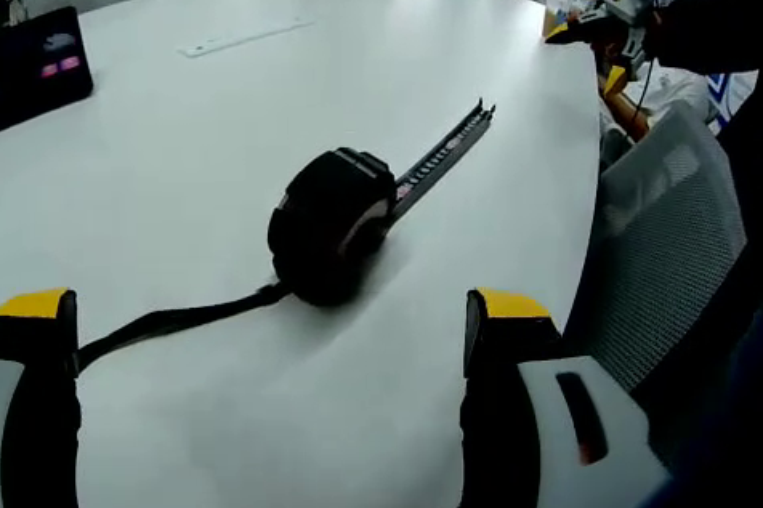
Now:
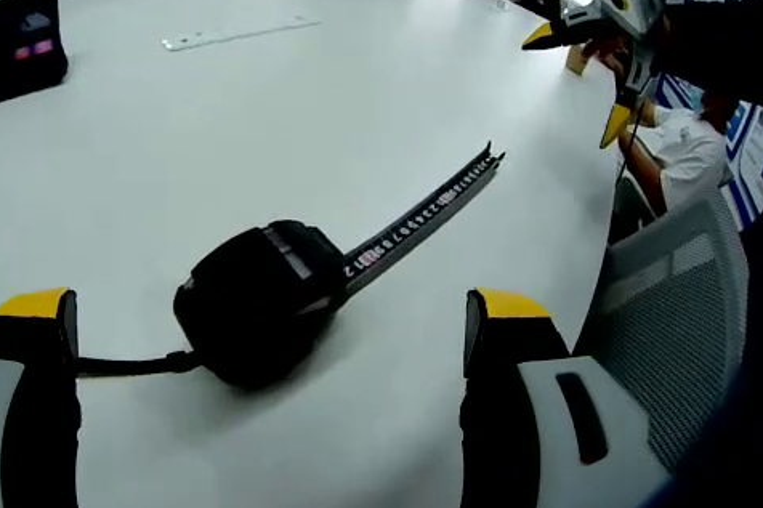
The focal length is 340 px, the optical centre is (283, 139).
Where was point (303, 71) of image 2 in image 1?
[310, 63]
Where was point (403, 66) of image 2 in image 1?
[395, 50]
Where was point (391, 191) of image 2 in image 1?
[406, 146]
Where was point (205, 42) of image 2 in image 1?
[217, 48]
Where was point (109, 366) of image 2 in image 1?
[201, 311]
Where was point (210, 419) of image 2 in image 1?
[301, 339]
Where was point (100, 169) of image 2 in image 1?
[152, 157]
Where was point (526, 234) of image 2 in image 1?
[525, 169]
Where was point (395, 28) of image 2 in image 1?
[382, 19]
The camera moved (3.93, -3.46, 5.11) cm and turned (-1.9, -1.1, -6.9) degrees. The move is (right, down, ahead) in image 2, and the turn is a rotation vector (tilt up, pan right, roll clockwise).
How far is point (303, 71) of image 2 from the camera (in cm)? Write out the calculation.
Match in image 1: (310, 63)
Lens distortion: small
With the camera's turn undone = (310, 63) rotated by (1.9, 1.1, 6.9) degrees = (327, 55)
Shift in x = 327 − 303 = 24 px
Pixels from centre = 327 − 283 = 44 px
Depth = (focal length × move right − pixels from centre × move ahead) ÷ shift = (340 × 3.93 − 44 × 5.11) ÷ 24 = (1336.2 − 224.84) ÷ 24 = 1111.36 ÷ 24 = 46.3 cm
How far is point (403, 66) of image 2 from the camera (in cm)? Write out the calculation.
Match in image 1: (395, 50)
Lens distortion: too large to triangulate
Depth ≈ 51.0 cm
